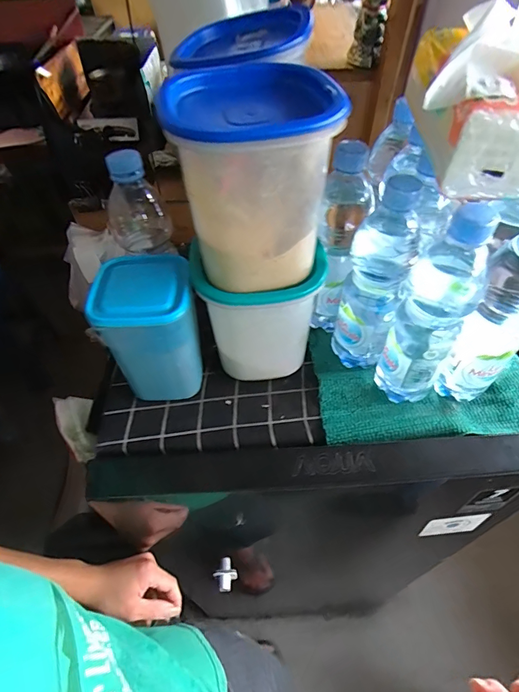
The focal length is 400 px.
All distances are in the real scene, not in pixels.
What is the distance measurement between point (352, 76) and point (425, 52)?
0.934ft

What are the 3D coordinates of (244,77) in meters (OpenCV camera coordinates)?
(-0.012, -0.226, 0.333)

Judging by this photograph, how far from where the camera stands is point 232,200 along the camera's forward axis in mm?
305

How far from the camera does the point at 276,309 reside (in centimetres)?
38.6

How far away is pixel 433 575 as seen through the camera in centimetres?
125.0

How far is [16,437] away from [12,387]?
0.673ft

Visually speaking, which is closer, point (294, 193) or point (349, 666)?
point (294, 193)

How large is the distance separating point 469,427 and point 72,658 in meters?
0.412

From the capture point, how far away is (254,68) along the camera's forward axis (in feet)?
1.080

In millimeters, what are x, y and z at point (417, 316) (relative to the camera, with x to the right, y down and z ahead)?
(154, -28, 386)

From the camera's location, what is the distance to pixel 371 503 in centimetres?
126.0

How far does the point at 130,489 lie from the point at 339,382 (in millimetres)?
268

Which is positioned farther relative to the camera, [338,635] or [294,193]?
[338,635]

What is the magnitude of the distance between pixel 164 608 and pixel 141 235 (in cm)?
49.7

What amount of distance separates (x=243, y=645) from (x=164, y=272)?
0.607m

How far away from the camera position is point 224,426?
46.6 centimetres

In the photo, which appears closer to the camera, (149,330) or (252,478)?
(149,330)

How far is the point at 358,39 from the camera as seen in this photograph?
2.027ft

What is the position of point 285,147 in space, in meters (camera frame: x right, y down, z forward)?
(0.017, -0.134, 0.268)

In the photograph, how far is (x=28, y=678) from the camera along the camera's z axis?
0.742ft

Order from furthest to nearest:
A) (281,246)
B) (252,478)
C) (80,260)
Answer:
(80,260) > (252,478) > (281,246)

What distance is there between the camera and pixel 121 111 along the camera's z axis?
7.597ft

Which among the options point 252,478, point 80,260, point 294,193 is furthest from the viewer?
point 80,260
